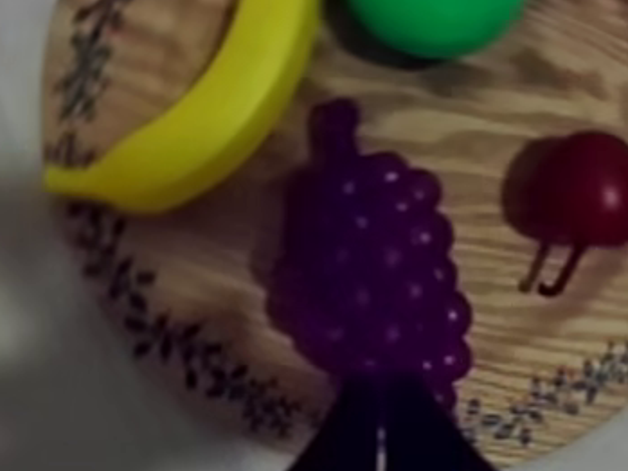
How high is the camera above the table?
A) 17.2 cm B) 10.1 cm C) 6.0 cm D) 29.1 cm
D)
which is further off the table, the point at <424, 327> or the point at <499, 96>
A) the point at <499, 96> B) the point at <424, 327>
B)
